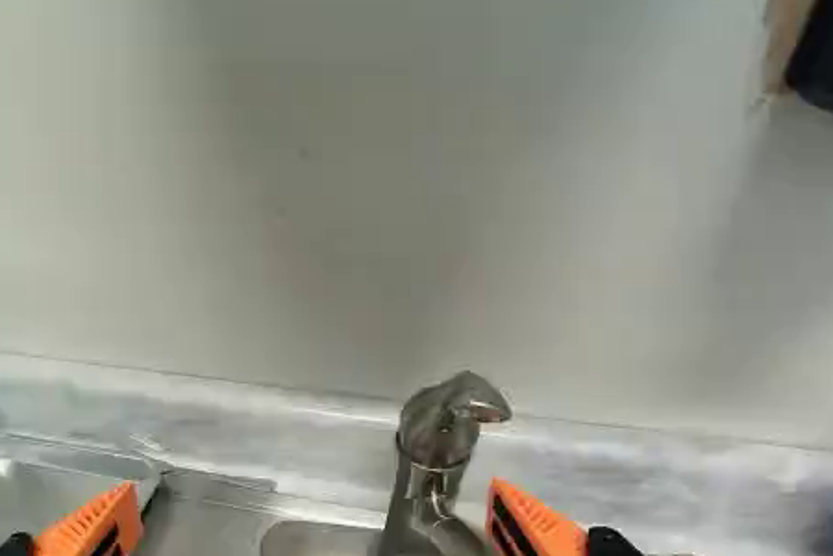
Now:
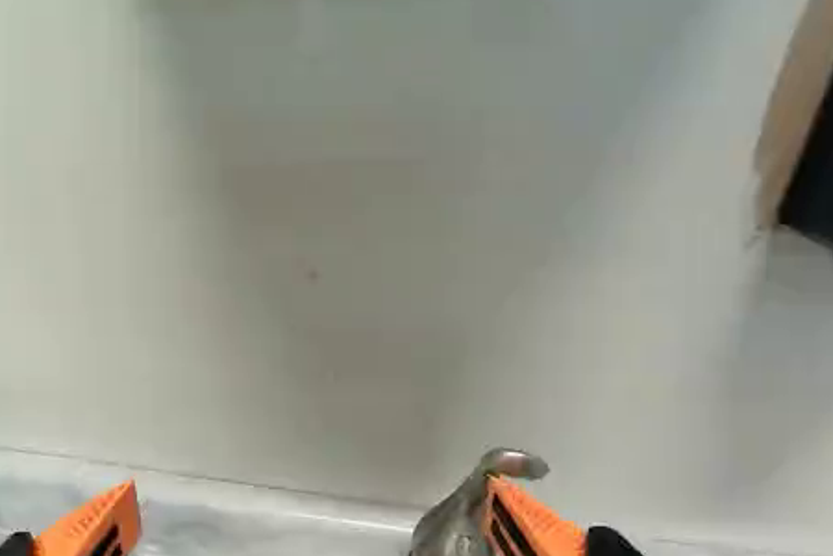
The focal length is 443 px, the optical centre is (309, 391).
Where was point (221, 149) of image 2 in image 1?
[206, 4]
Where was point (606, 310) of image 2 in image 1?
[604, 186]
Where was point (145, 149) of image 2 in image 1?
[125, 6]
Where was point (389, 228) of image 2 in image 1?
[385, 95]
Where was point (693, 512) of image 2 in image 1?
[673, 400]
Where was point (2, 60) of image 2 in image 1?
out of view
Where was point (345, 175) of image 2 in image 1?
[339, 32]
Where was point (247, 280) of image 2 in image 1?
[237, 160]
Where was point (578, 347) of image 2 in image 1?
[573, 228]
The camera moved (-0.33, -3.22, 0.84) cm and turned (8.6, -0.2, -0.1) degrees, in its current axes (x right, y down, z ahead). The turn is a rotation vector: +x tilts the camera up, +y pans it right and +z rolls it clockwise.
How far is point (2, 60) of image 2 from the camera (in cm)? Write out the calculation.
In image 1: out of view, so can't triangulate
Depth: about 26.1 cm
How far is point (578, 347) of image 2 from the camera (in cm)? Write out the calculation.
In image 1: (573, 228)
Lens distortion: small
Without the rotation = (573, 228) rotated by (-8.6, 0.2, 0.1) degrees = (564, 300)
Parallax in y = 300 - 347 = -47 px
Pixels from centre = 300 - 391 = -91 px
Depth = (focal length * move down - pixels from centre * move ahead) / parallax = (443 * (-3.22) - (-91) * 0.84) / (-47) = (-1426.46 - (-76.44)) / (-47) = -1350.02 / (-47) = 28.7 cm
